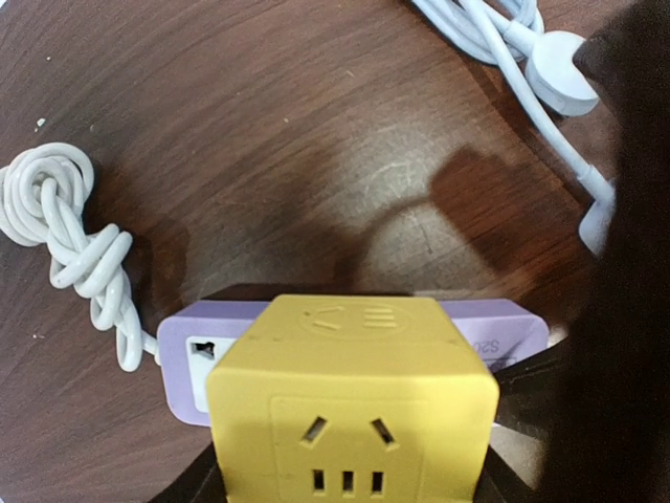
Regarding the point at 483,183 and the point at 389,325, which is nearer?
the point at 389,325

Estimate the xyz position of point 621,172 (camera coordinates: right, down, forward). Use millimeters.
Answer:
(146, -47, 143)

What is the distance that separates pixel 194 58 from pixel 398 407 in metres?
0.181

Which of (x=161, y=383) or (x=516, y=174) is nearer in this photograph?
(x=516, y=174)

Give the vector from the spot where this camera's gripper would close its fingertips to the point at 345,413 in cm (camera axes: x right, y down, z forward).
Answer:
(-0.1, -2.4, -3.0)

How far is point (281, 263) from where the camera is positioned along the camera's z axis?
158 millimetres

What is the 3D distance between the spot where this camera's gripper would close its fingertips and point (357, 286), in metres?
0.076

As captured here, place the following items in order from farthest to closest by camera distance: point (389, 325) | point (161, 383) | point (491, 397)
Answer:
point (161, 383) > point (389, 325) > point (491, 397)

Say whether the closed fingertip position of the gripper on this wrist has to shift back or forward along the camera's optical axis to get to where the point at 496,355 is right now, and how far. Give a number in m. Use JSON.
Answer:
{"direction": "forward", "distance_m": 0.031}

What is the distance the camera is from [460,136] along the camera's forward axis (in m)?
0.148

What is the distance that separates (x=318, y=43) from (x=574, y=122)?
0.133 metres

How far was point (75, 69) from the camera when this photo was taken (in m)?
0.154

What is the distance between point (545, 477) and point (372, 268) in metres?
0.167

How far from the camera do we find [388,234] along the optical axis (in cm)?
15.4

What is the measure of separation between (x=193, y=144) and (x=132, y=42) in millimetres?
84

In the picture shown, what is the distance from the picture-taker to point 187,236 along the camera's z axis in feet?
0.522

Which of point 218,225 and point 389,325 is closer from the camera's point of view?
point 389,325

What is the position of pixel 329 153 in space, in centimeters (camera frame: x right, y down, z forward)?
(-0.7, -4.8, 15.2)

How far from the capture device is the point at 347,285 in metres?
0.157

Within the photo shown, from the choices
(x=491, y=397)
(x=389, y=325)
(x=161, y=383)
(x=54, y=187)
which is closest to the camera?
(x=491, y=397)

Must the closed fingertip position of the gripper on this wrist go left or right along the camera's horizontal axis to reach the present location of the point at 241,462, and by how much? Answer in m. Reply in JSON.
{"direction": "left", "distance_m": 0.023}

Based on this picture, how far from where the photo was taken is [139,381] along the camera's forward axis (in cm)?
16.9

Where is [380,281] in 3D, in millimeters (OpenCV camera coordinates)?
(16, 9, 156)

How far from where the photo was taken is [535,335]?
123mm

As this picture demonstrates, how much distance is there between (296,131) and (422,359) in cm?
12.0

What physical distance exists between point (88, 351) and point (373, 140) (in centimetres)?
20.0

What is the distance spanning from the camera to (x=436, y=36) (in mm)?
143
